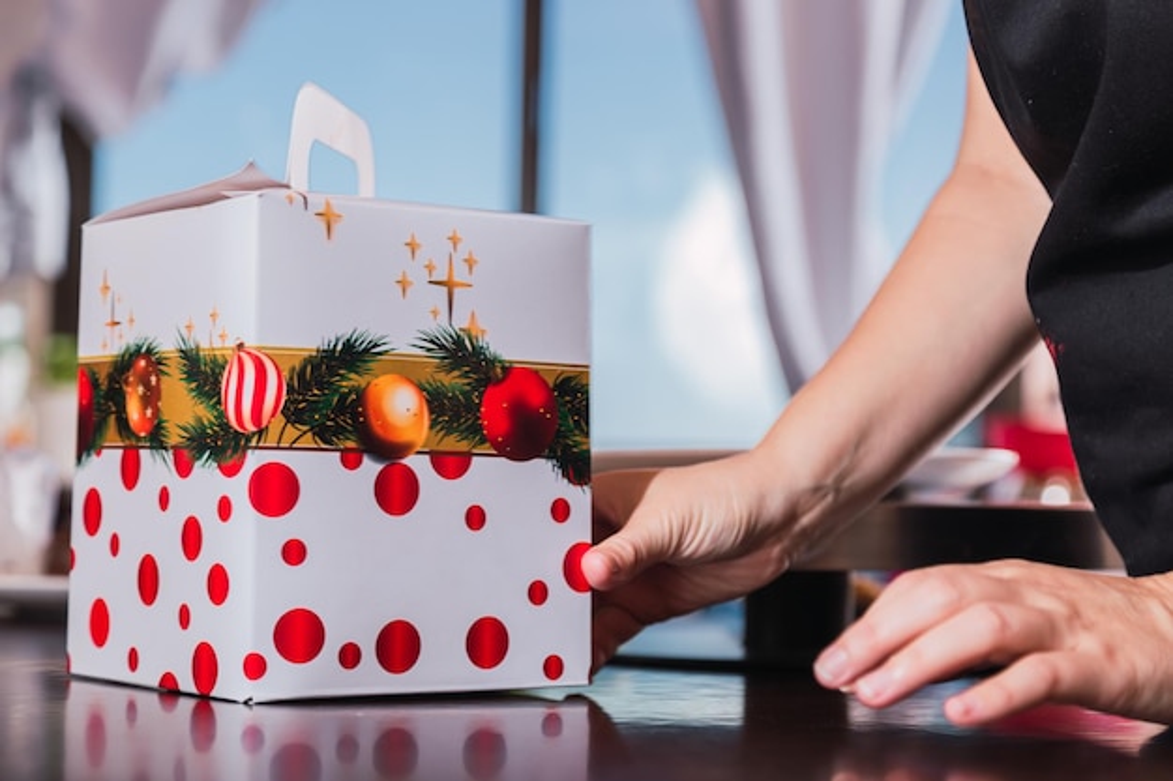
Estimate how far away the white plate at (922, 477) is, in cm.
200.0
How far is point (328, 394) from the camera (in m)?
1.338
